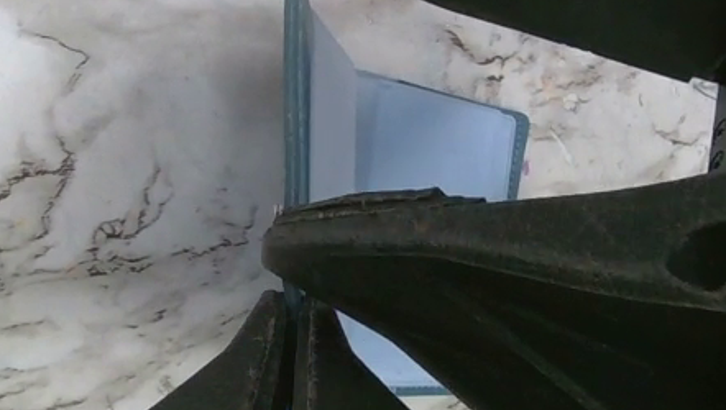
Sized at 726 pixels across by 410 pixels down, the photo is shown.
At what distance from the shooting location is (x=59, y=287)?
190mm

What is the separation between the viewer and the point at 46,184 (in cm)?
18.5

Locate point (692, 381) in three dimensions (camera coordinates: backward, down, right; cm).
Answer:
(-10.4, 2.5, 4.7)

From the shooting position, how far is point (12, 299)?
184mm

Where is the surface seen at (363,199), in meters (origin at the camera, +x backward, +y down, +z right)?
(-0.120, -0.001, 0.000)

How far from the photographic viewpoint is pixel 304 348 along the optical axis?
107 millimetres

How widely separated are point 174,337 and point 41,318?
3.8cm

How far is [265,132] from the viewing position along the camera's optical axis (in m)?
0.214

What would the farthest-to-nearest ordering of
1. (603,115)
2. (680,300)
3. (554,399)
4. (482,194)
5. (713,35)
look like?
(603,115), (482,194), (713,35), (554,399), (680,300)

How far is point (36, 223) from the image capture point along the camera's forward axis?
0.606 ft

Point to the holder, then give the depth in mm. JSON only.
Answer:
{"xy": [401, 135], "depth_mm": 234}

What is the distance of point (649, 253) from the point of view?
0.264 feet

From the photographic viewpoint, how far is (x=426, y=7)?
0.236 metres

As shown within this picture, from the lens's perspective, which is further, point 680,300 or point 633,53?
point 633,53

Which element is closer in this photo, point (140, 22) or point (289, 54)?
point (289, 54)

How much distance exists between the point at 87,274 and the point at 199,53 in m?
0.069

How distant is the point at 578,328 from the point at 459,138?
0.146 m

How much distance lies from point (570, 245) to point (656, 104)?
0.772ft
